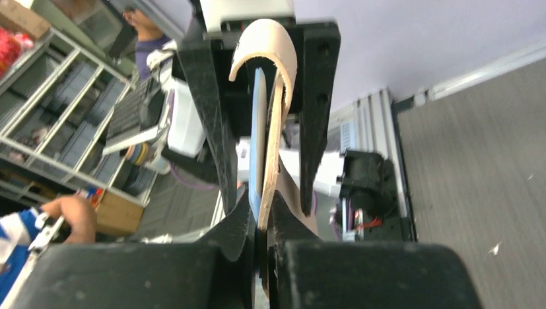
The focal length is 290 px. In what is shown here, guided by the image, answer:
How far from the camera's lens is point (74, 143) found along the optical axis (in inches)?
128.08

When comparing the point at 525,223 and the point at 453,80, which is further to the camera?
the point at 453,80

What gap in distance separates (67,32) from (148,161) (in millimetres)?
1898

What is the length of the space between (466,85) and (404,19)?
0.18 metres

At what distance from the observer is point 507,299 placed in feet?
1.20

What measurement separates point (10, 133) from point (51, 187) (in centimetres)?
78.1

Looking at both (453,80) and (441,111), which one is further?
(453,80)

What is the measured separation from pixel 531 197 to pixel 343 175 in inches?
10.22

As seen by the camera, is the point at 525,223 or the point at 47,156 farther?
the point at 47,156

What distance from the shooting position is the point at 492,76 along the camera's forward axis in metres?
0.56

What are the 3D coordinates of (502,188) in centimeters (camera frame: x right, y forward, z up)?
(34.8, 43.6, -5.2)

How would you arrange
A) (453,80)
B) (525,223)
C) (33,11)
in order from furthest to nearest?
1. (33,11)
2. (453,80)
3. (525,223)

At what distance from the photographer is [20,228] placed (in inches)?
31.73

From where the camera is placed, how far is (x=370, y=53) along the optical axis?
2.114 ft

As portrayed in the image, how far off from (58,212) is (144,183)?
2.97m

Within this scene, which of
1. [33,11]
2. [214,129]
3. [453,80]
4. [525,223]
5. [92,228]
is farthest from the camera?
[33,11]

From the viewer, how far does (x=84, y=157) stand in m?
3.24

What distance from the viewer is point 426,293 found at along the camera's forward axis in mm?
31

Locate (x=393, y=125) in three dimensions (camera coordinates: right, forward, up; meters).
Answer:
(0.266, 0.638, 0.063)

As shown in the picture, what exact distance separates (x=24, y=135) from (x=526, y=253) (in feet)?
13.22

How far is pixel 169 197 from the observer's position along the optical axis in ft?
10.56

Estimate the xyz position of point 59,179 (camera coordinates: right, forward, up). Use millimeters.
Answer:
(-2448, 3182, -283)

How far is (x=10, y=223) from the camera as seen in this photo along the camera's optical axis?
79.8cm
